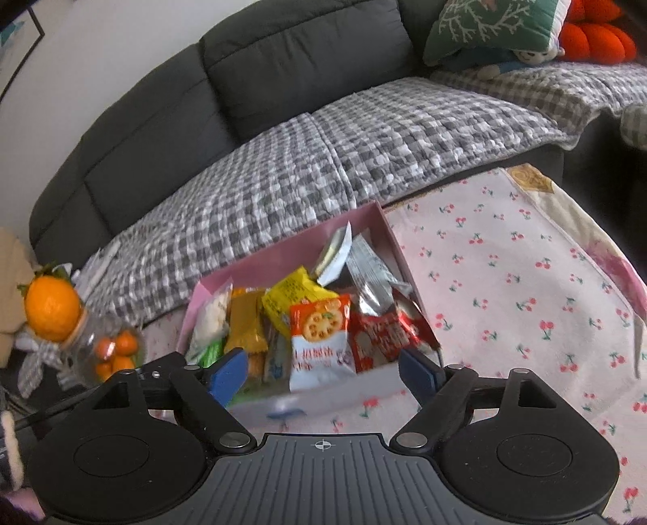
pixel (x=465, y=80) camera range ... 20.7 in
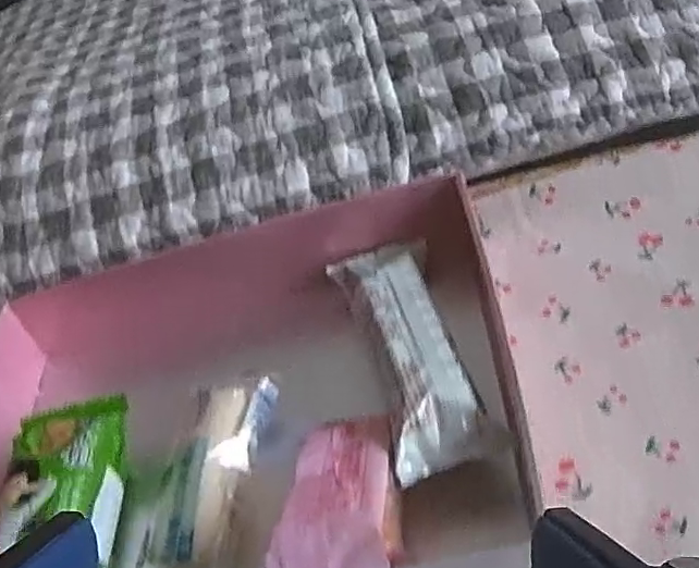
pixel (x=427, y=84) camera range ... 16.4 in
